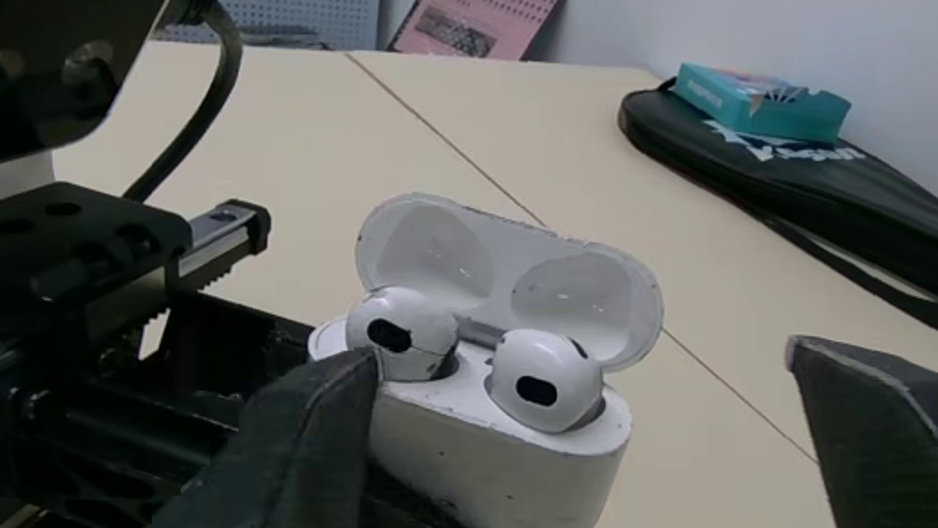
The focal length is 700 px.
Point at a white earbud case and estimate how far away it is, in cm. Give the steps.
Location: (525, 487)
Edge pixels: (444, 505), (526, 226)
Size in the image = √((526 − 444)² + (505 − 226)²) = 291 px
Actual size ≈ 4.7 cm
Distance = focal length × actual size ÷ size in the image = 700 × 4.7 ÷ 291 = 11.3 cm
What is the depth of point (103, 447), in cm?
11.0
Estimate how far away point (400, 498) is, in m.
0.113
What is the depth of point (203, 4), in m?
0.141
